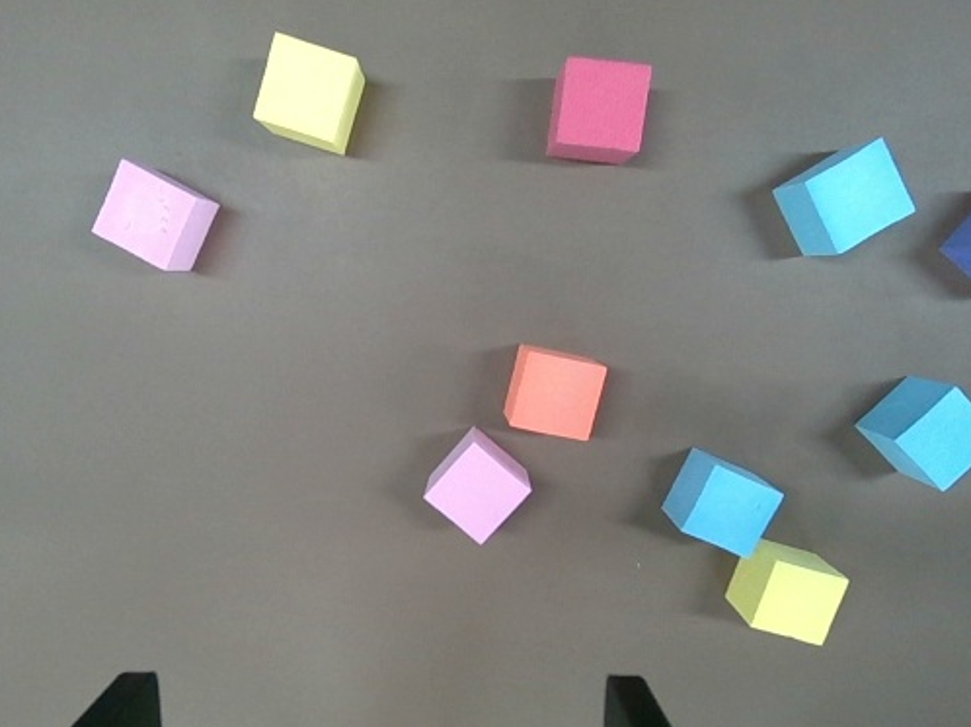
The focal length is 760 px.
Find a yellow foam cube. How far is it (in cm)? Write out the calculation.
Location: (312, 82)
Endpoints: (296, 139), (322, 47)
Span in the image = √((322 - 296)² + (139 - 47)²) = 96 px
Real span ≈ 6.6 cm
Distance = focal length · real span / span in the image = 760 · 6.6 / 96 = 52.2 cm
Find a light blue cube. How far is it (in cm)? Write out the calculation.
Location: (927, 429)
Endpoints: (891, 390), (967, 471)
Span in the image = √((967 - 891)² + (471 - 390)²) = 111 px
Real span ≈ 8.4 cm
Distance = focal length · real span / span in the image = 760 · 8.4 / 111 = 57.5 cm
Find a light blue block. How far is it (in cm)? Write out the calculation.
Location: (720, 501)
Endpoints: (675, 481), (765, 526)
Span in the image = √((765 - 675)² + (526 - 481)²) = 101 px
Real span ≈ 7.9 cm
Distance = focal length · real span / span in the image = 760 · 7.9 / 101 = 59.4 cm
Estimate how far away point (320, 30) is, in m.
0.587
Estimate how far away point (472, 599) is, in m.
0.680
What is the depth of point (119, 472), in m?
0.665
